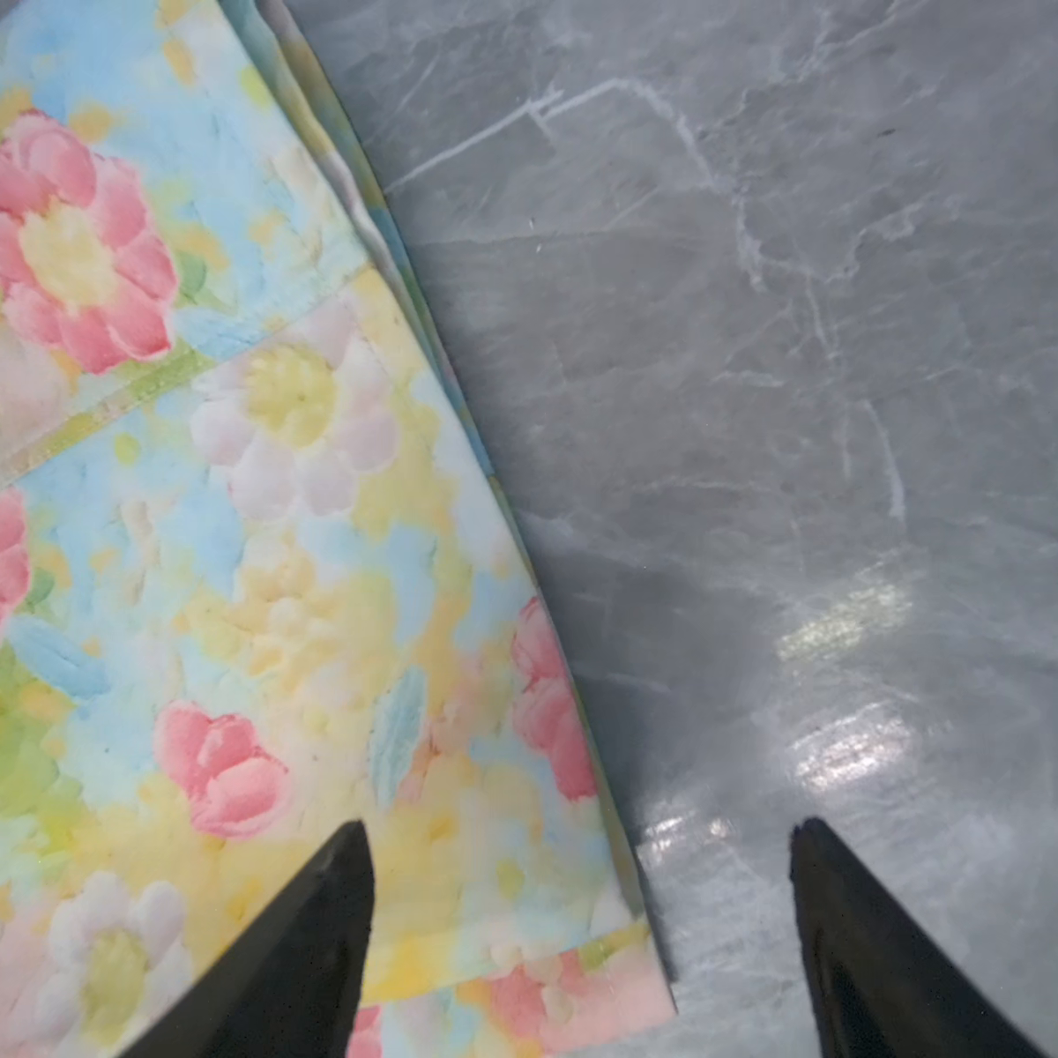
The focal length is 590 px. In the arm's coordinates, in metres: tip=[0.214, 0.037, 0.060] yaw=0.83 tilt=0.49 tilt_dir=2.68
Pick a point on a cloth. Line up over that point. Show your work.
Cloth: pixel (152, 619)
Spot straight below the gripper: (603, 738)
Offset right in the picture ≈ -0.107 m
Offset up in the picture ≈ 0.027 m
Picture right, in the arm's axes = (cos(yaw), sin(yaw)) = (cos(0.83), sin(0.83)) = (0.675, 0.738)
Picture up, in the arm's axes = (-sin(yaw), cos(yaw)) = (-0.738, 0.675)
Move = offset right × picture right + offset up × picture up = -0.107 × (0.675, 0.738) + 0.027 × (-0.738, 0.675) = (-0.092, -0.061) m
Target = tip + move = (0.214, 0.037) + (-0.092, -0.061) = (0.122, -0.024) m
Length of the move = √((-0.092)² + (-0.061)²) = 0.110 m
Already lined up (within 0.02 m)? 0.110 ≥ 0.02, so no
